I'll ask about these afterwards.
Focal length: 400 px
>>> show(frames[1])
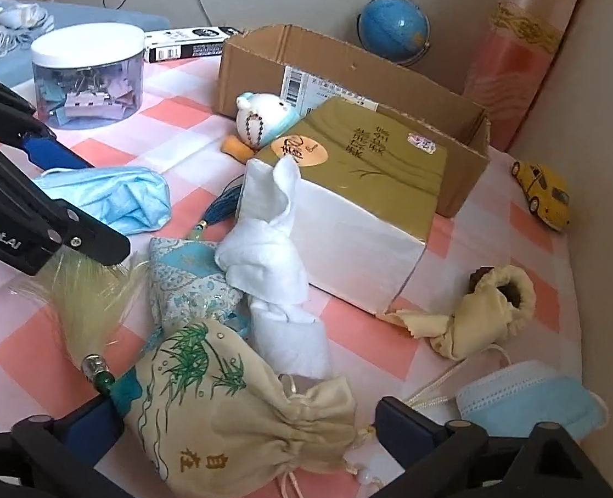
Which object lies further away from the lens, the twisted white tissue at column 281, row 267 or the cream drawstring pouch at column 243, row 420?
the twisted white tissue
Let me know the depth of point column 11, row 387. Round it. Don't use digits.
thirteen centimetres
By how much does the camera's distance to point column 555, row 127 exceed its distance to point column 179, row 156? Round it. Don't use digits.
thirty centimetres
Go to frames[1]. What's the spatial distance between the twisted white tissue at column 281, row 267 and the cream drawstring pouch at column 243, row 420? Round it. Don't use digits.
eight centimetres
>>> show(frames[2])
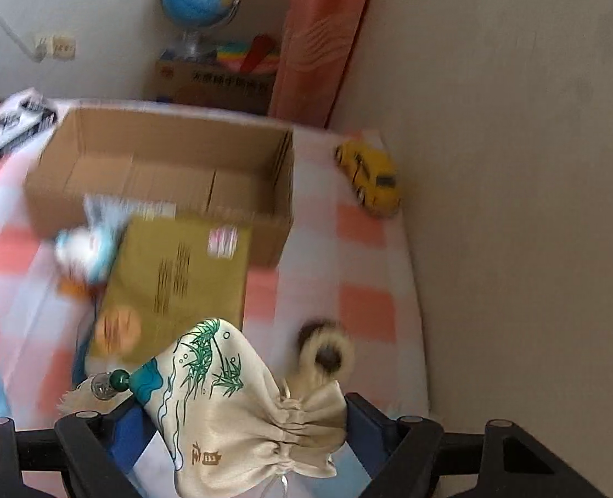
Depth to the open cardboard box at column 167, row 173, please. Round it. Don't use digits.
forty-one centimetres
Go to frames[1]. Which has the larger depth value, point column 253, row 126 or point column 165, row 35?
point column 165, row 35
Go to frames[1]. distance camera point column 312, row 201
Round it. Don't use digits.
twenty centimetres
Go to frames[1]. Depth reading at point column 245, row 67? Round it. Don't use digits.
thirty-one centimetres
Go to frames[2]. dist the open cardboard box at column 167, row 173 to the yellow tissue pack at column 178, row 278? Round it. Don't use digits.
nineteen centimetres
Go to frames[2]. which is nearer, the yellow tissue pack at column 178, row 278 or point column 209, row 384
point column 209, row 384
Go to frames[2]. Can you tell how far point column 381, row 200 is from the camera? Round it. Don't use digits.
forty-five centimetres
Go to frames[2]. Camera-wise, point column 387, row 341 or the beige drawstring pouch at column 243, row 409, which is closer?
the beige drawstring pouch at column 243, row 409
